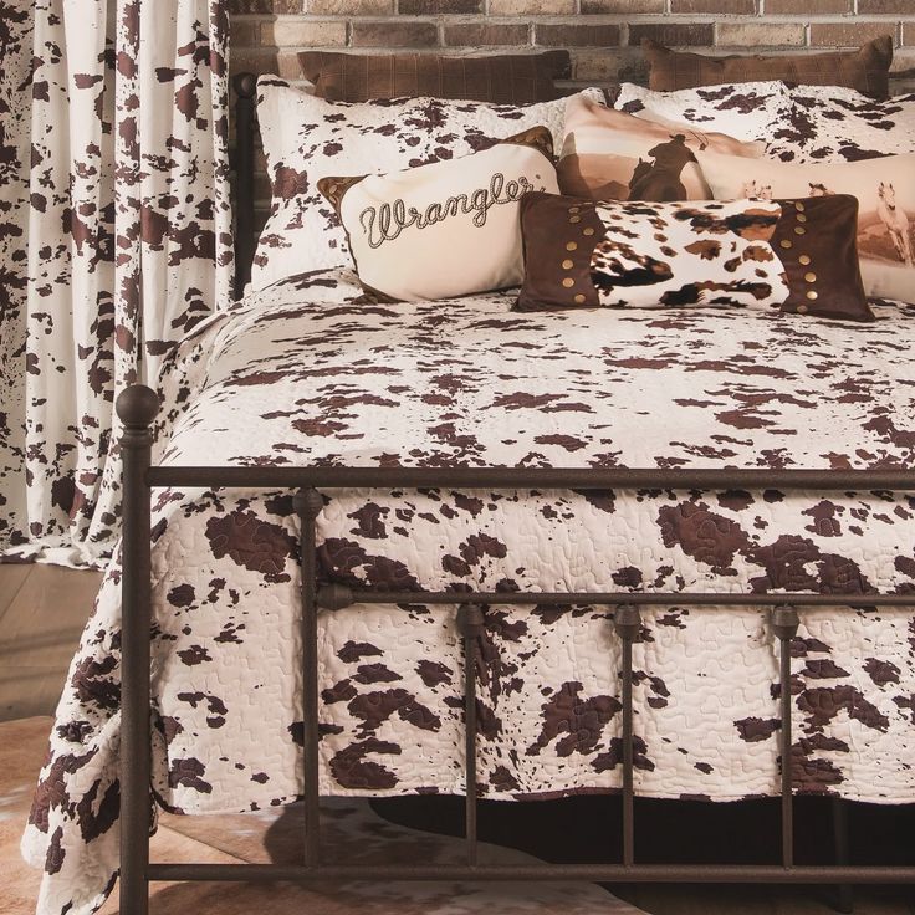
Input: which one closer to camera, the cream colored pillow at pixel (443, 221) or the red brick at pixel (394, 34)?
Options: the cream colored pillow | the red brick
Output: the cream colored pillow
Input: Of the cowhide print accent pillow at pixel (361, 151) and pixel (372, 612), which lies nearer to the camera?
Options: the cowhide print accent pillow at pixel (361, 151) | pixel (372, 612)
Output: pixel (372, 612)
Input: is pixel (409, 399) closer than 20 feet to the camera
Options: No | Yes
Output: Yes
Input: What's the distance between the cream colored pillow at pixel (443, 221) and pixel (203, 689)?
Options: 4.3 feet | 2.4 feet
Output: 4.3 feet
